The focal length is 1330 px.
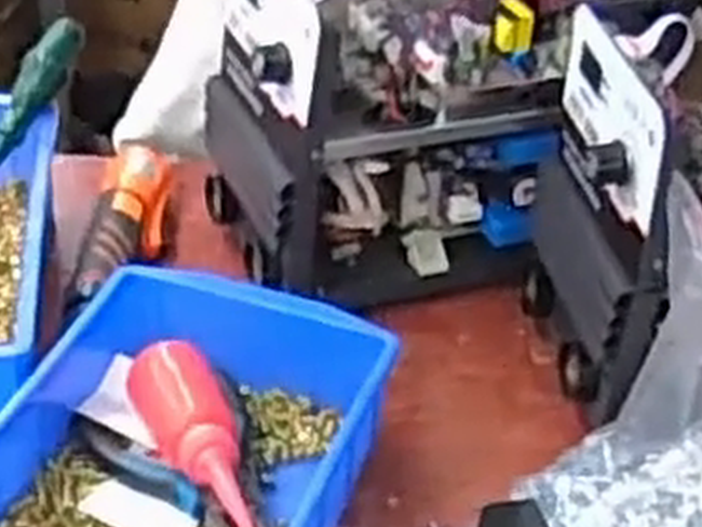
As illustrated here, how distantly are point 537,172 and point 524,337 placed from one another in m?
0.112

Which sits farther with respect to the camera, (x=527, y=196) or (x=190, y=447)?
(x=527, y=196)

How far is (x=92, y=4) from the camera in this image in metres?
2.272

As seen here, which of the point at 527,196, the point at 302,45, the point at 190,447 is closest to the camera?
the point at 190,447

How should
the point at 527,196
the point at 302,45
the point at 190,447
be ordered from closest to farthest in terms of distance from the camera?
the point at 190,447, the point at 302,45, the point at 527,196

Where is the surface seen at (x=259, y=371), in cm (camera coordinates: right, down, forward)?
(-5.5, 6.5, 80.4)

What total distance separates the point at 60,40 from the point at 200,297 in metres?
0.251

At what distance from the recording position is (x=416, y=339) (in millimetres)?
901

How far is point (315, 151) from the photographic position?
2.644 feet

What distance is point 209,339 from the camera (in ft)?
2.636

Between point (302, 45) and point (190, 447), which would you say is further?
point (302, 45)

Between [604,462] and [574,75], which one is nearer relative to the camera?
[604,462]

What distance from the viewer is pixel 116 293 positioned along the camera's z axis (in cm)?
79.1

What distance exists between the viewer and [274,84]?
2.675 feet

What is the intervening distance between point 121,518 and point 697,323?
31.9 centimetres

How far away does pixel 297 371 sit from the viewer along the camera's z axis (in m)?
0.797

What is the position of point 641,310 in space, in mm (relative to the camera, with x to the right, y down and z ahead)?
(163, 26, 746)

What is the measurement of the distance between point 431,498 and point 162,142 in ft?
1.876

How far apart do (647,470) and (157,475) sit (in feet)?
0.852

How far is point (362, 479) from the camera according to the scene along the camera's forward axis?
769 millimetres

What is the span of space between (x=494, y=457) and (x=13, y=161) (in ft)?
1.362

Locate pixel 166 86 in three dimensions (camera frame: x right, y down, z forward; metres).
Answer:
(-0.178, -0.171, 1.280)

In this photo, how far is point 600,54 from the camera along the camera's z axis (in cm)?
77.6
